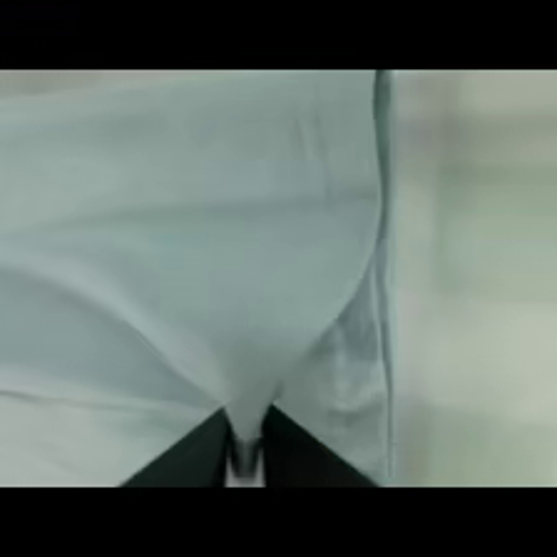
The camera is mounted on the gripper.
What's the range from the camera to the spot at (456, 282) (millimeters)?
Close to 190 mm.

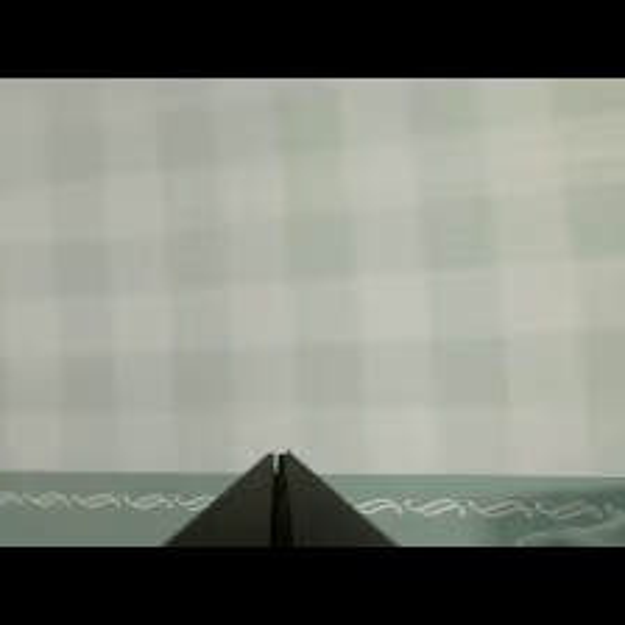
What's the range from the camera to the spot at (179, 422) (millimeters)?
Close to 434 mm.

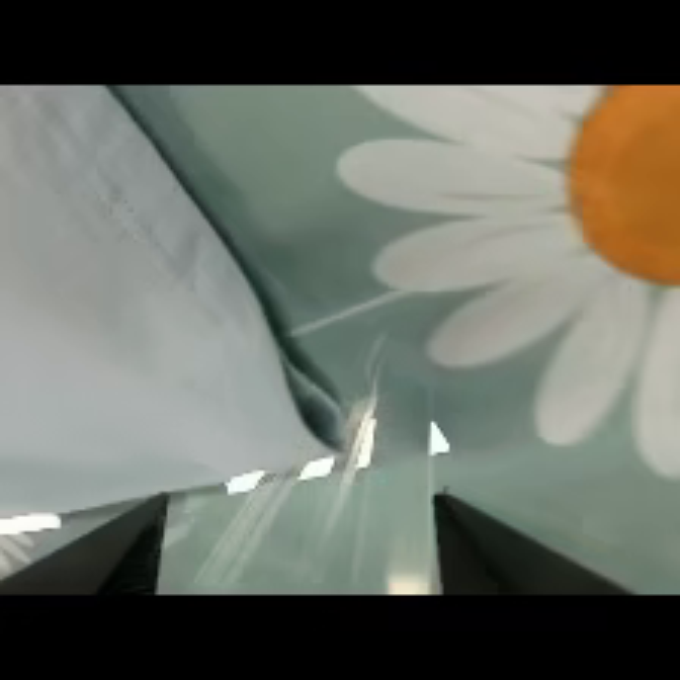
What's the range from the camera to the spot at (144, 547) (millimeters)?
Close to 171 mm.

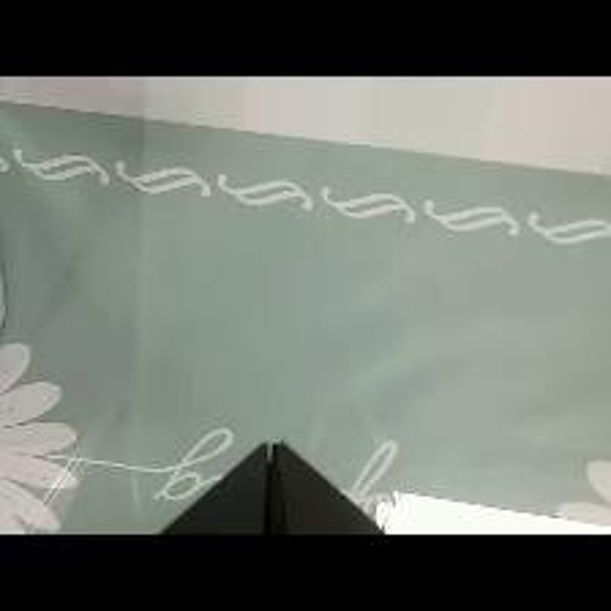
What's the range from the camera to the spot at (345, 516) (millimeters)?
Close to 139 mm.

